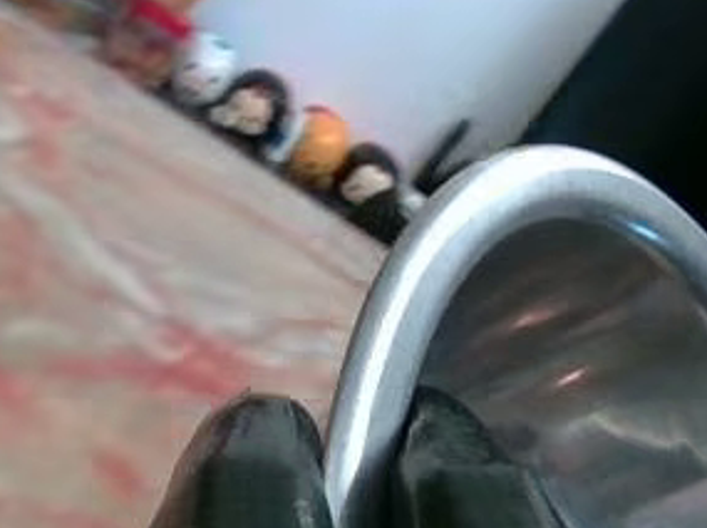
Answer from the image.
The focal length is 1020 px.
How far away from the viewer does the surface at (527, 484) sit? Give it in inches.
2.9 inches
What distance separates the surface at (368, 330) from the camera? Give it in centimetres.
9.1 centimetres
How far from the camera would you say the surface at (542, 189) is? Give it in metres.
0.117 metres
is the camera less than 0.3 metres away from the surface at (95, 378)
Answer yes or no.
no
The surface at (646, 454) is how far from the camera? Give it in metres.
0.155 metres
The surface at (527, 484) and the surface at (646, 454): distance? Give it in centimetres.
8.8 centimetres
